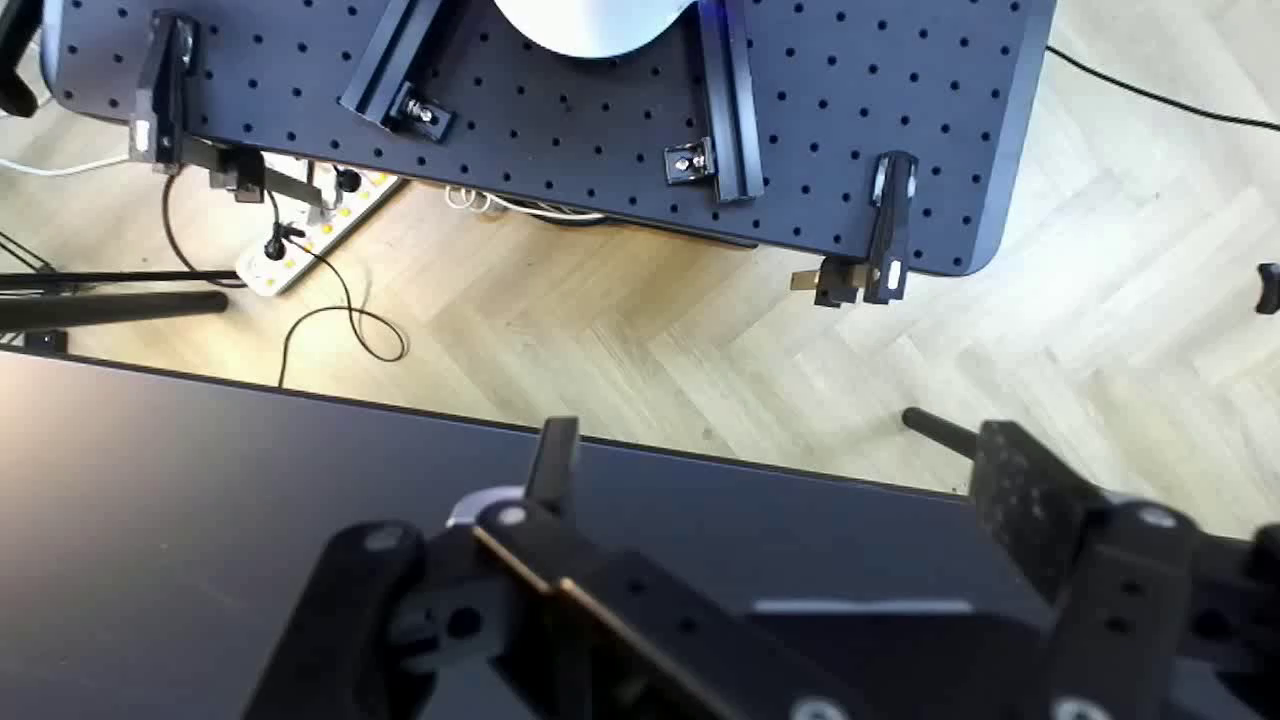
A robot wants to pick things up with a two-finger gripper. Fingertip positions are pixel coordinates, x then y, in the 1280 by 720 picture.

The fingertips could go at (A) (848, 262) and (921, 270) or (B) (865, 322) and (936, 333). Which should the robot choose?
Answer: A

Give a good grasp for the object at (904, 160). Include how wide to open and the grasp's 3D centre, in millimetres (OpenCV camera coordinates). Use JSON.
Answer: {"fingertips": [[864, 225], [916, 231]], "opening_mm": 39, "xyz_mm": [182, -100, 541]}

